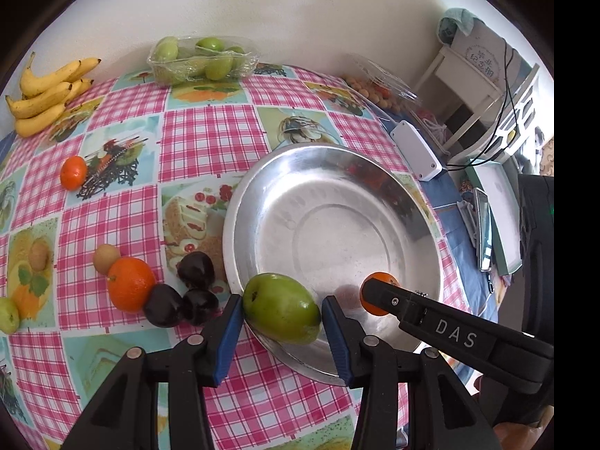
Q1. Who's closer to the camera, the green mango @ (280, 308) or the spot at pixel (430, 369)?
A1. the spot at pixel (430, 369)

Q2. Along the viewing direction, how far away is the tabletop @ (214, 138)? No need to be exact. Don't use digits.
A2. two hundred fifteen millimetres

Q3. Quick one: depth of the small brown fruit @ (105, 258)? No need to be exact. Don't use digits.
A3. one hundred twenty-three millimetres

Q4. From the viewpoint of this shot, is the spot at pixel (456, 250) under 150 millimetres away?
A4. no

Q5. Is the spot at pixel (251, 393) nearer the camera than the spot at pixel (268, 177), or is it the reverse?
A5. the spot at pixel (251, 393)

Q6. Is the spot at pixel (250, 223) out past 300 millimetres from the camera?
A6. no

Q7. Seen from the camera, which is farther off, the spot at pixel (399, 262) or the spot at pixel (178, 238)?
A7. the spot at pixel (399, 262)

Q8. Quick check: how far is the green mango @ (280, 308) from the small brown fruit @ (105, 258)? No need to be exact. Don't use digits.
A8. one hundred thirty-nine millimetres

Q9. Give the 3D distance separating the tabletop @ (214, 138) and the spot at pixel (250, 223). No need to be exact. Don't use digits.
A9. one hundred twenty-three millimetres

